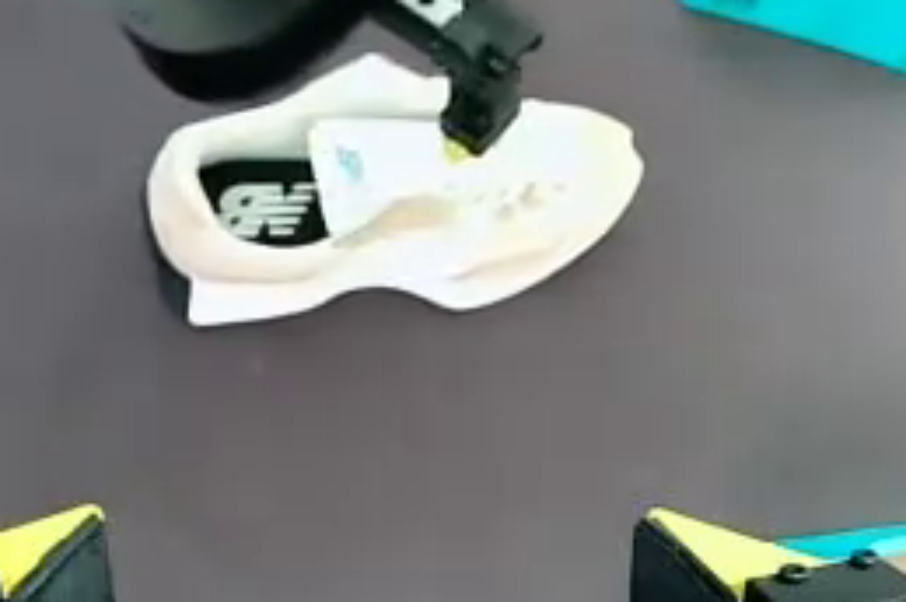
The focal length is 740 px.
Operator: If the hand sits mid-frame, which side of it, right or left, has less room to spare because of the insole? Answer in JSON.
Robot: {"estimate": "left"}
Operator: Turn the photo upside down with a half-turn. Is the shoe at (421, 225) then to the left or right of the insole? Answer in JSON.
Robot: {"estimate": "left"}
